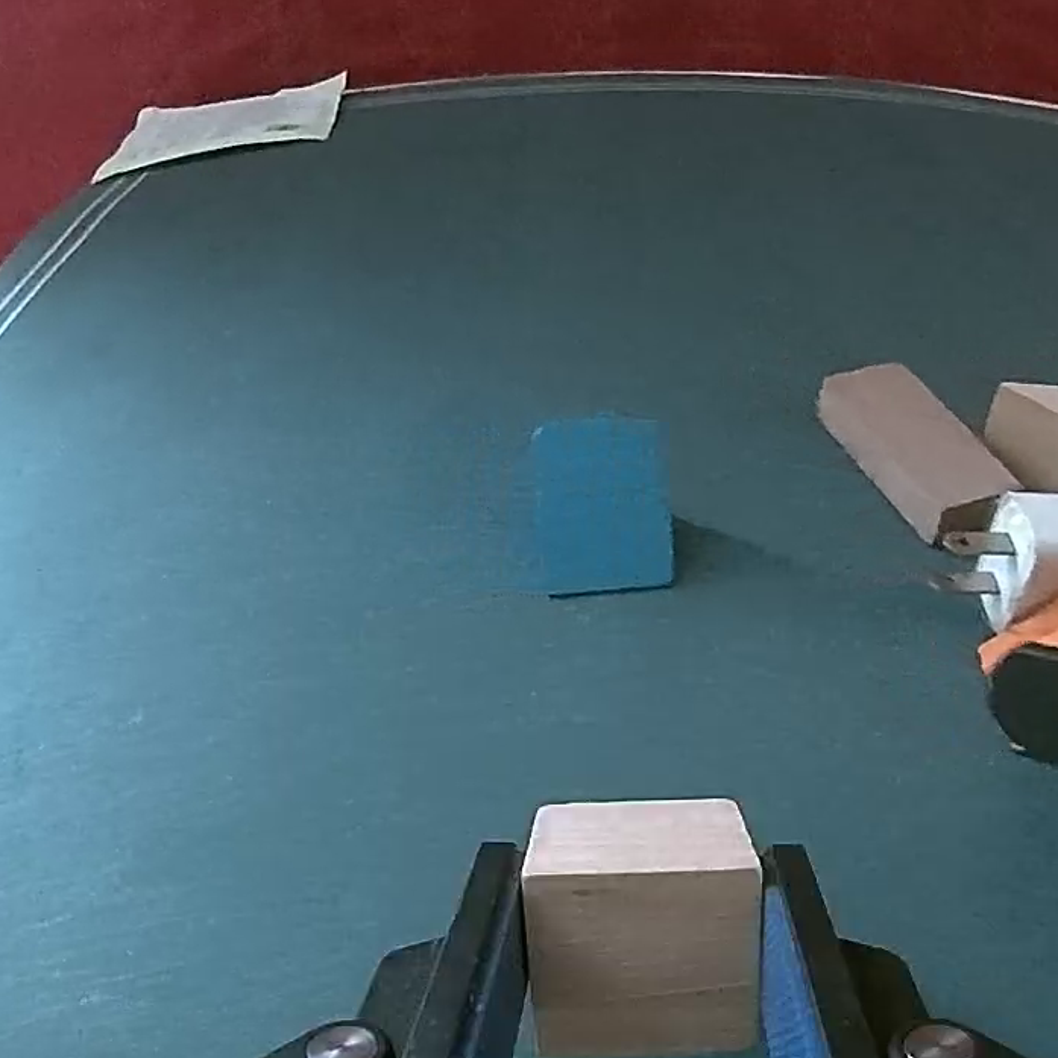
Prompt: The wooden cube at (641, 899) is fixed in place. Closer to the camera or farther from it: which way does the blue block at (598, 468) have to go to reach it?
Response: closer

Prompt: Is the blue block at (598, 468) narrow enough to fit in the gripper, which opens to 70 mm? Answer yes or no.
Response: yes

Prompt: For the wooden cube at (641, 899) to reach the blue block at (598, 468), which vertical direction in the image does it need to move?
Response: up

